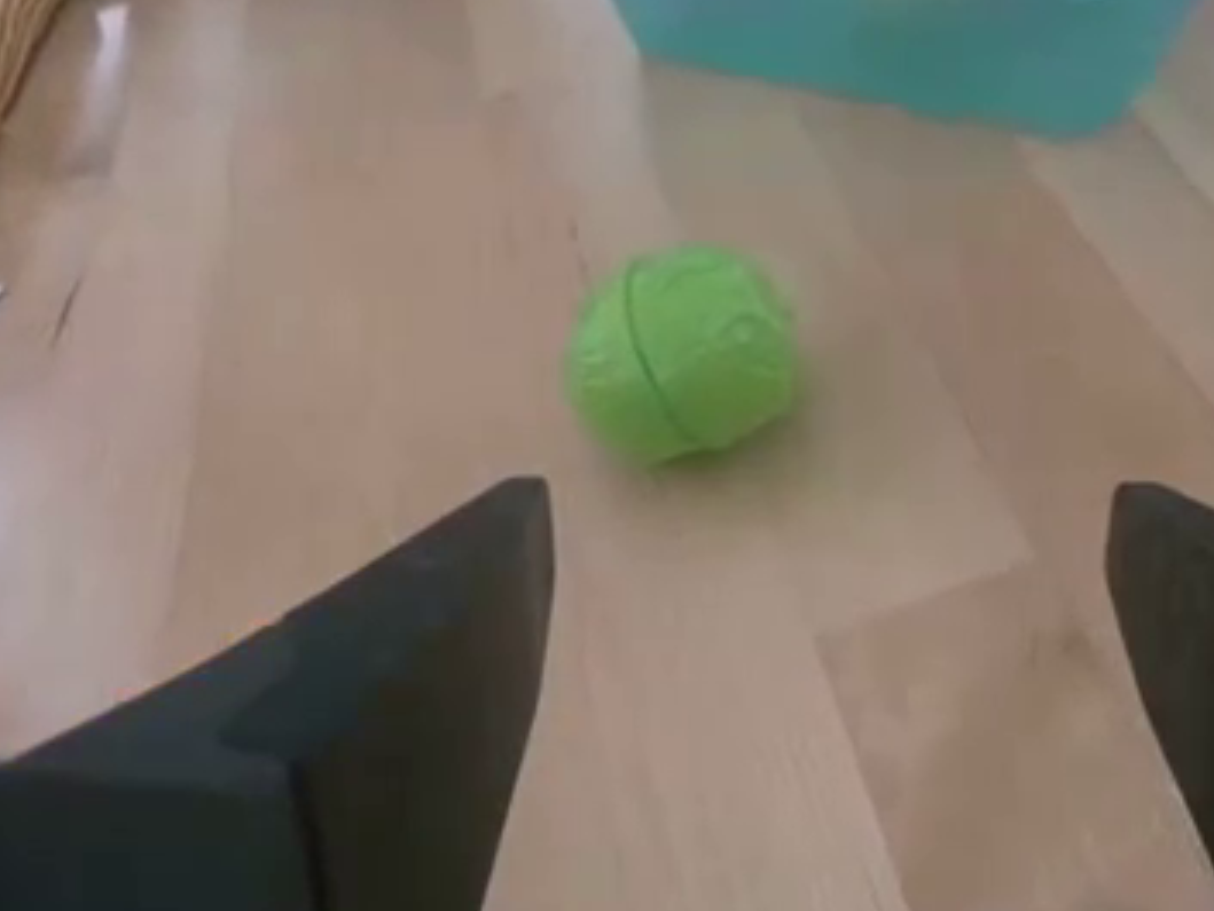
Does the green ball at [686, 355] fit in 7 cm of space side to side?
Yes.
